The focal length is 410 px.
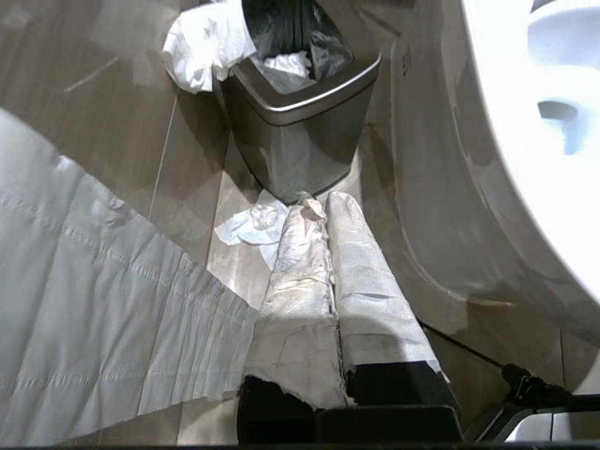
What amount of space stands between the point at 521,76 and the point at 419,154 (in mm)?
332

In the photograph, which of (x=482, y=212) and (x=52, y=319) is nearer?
(x=52, y=319)

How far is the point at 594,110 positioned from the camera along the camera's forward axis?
533 millimetres

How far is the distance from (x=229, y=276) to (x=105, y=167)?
1.279 ft

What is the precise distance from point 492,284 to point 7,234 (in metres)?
0.64

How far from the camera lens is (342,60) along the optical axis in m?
0.55

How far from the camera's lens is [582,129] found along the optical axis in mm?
537

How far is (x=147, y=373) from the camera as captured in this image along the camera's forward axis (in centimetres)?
23.6

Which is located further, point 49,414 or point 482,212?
point 482,212

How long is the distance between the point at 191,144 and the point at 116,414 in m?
0.45

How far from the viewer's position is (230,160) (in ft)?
2.67

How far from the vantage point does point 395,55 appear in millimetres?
858

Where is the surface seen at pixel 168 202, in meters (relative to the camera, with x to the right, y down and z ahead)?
(-0.170, -0.028, 0.519)

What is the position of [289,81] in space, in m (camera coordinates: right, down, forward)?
(-0.014, -0.190, 0.542)

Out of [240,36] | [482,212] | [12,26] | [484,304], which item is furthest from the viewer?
[484,304]

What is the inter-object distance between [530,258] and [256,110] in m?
0.34

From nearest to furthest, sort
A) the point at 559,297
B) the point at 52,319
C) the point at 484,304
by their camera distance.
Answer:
the point at 52,319 < the point at 559,297 < the point at 484,304

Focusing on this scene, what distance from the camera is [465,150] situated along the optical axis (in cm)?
40.5

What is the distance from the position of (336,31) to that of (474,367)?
567mm

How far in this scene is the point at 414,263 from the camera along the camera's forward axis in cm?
74.5

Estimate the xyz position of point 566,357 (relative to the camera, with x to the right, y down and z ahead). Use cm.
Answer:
(45.3, 22.6, 70.2)

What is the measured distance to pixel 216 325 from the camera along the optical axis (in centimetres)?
36.7

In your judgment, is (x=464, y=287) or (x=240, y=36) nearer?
(x=240, y=36)
